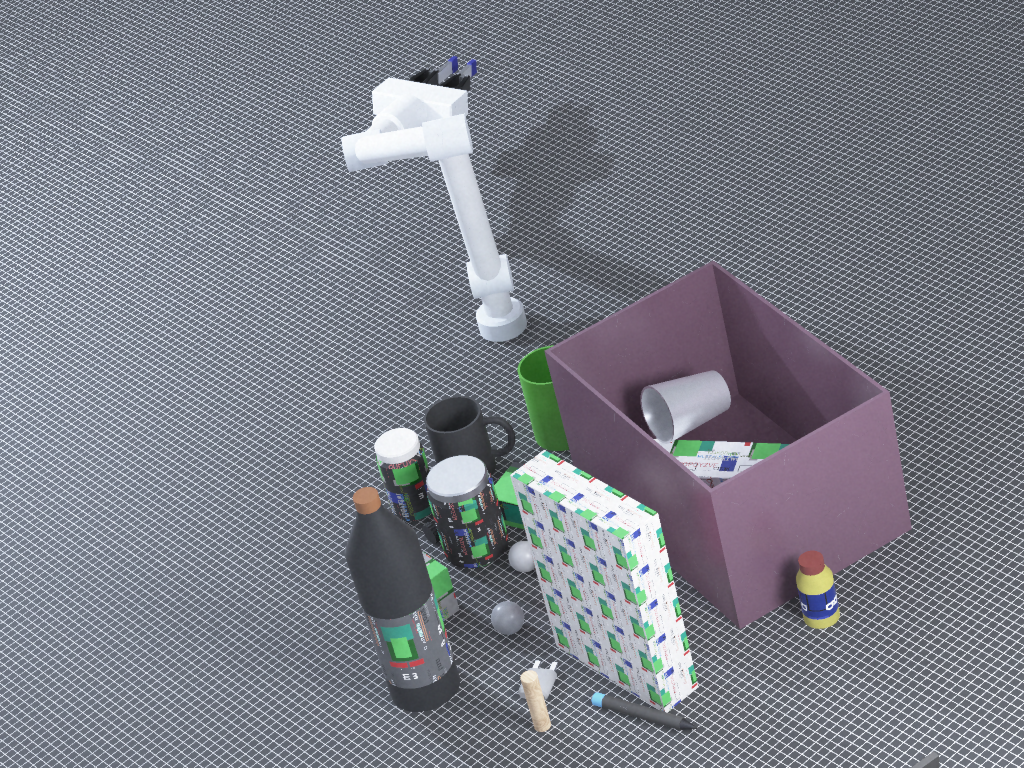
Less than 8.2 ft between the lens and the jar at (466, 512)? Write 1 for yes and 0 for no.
0
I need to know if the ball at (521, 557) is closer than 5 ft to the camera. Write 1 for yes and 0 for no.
0
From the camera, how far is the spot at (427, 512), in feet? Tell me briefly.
I'd estimate 12.4 ft.
